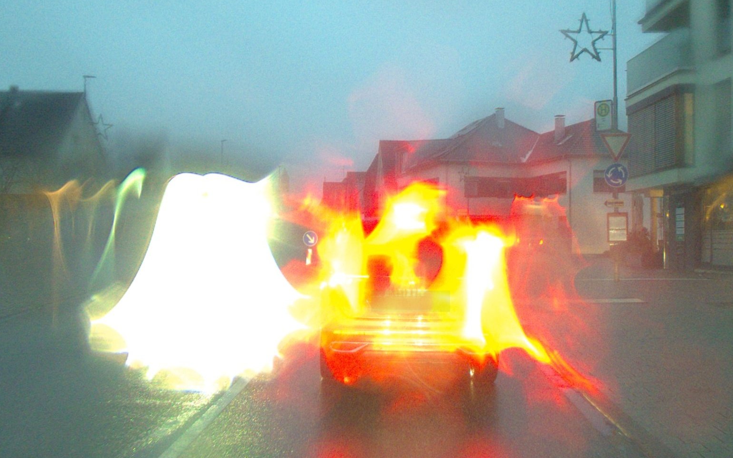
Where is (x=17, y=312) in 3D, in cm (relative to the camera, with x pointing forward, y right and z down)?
(1266, -573, 131)

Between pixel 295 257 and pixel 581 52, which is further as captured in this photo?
pixel 295 257

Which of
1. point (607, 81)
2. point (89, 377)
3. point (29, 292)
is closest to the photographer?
point (89, 377)

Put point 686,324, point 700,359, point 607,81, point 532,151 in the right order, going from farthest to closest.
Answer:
point 532,151
point 607,81
point 686,324
point 700,359

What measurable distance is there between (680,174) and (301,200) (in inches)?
511

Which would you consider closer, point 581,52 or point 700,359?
point 700,359

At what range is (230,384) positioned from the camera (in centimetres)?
744

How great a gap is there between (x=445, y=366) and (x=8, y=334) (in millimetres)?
6493

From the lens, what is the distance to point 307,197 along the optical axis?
22386 mm

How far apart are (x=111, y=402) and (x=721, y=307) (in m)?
10.4

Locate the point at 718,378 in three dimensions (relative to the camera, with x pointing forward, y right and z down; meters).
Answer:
(7.57, 3.48, 1.41)

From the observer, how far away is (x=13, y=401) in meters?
6.71

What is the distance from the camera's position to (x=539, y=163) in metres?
64.9

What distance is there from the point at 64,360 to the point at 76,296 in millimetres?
7303

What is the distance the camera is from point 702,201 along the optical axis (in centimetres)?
2589

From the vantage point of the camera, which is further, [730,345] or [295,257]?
[295,257]

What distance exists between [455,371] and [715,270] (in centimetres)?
2050

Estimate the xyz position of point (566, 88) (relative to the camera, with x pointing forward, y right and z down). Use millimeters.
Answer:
(19838, 5183, -3487)

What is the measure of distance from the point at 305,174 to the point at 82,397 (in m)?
15.8

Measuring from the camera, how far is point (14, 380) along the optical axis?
747 cm

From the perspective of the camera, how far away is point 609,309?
517 inches

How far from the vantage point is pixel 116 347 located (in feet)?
30.9

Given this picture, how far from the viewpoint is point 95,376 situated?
25.4 feet
